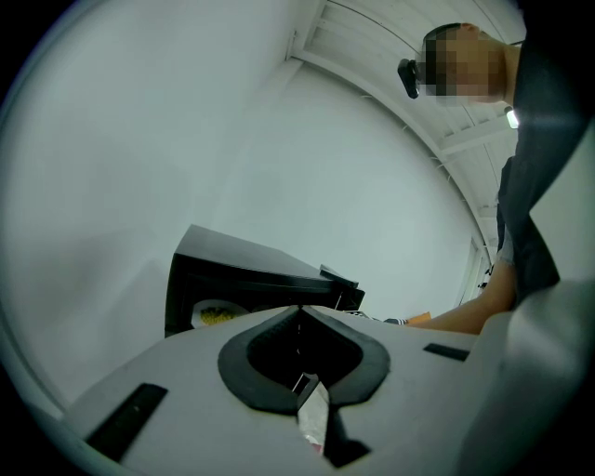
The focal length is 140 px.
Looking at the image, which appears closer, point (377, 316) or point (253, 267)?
point (253, 267)

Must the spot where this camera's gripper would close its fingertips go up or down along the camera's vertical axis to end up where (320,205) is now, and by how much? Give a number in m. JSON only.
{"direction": "up", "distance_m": 0.271}

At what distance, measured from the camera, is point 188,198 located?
2.347ft

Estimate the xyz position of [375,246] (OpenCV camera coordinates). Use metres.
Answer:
(0.644, 0.085, 1.103)

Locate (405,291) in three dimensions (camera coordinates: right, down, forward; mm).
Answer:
(1159, 596, 1254)

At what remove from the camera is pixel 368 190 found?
1.054 m

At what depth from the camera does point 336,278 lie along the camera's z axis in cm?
35.3

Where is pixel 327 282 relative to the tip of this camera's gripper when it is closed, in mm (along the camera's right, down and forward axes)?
(62, 58, 220)

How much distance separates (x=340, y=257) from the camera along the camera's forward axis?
103.1 cm

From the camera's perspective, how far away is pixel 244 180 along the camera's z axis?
82.8 centimetres

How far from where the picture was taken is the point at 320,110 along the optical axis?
0.913 m

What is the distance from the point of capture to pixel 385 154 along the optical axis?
1.081 meters

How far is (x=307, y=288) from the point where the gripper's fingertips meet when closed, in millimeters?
185

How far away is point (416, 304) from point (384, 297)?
0.696m

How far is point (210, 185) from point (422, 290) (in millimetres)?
2371

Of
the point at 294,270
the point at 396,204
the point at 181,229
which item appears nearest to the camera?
the point at 294,270

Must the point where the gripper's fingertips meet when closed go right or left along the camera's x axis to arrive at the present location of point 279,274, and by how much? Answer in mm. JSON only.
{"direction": "left", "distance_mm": 42}

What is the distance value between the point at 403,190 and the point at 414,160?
0.471 m

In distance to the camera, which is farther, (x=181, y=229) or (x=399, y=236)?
(x=399, y=236)

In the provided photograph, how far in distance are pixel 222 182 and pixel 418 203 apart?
1.815 meters

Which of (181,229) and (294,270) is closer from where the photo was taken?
(294,270)

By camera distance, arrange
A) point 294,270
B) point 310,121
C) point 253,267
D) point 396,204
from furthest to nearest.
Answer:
point 396,204
point 310,121
point 294,270
point 253,267

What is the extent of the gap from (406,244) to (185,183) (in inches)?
74.53

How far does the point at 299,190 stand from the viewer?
92.4cm

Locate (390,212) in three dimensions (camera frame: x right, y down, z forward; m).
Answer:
(0.826, -0.220, 1.123)

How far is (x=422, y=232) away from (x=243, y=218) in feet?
5.784

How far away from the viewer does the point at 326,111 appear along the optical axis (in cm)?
92.6
